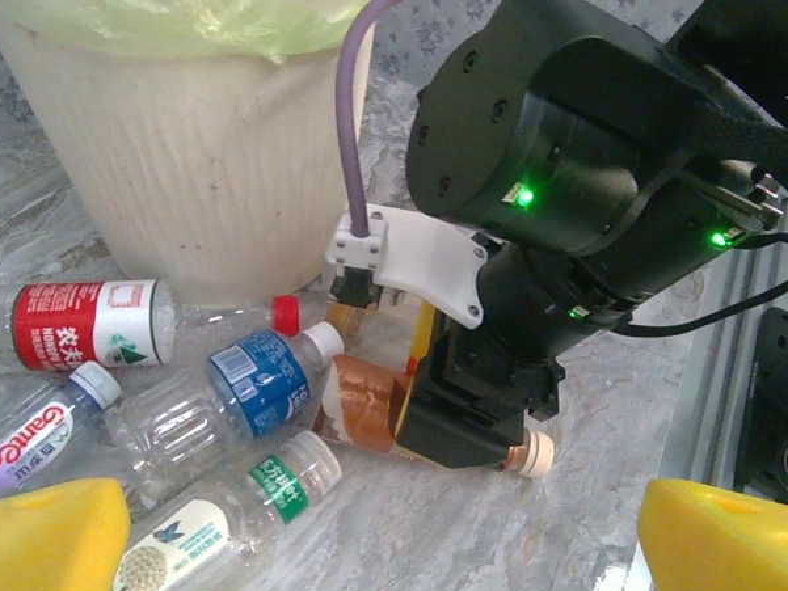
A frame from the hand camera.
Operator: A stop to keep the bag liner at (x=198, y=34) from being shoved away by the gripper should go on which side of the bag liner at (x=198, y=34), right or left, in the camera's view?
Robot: left
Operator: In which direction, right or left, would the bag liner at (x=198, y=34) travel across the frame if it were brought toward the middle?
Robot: right
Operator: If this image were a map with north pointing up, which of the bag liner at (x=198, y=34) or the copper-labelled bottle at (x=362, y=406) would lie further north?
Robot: the bag liner
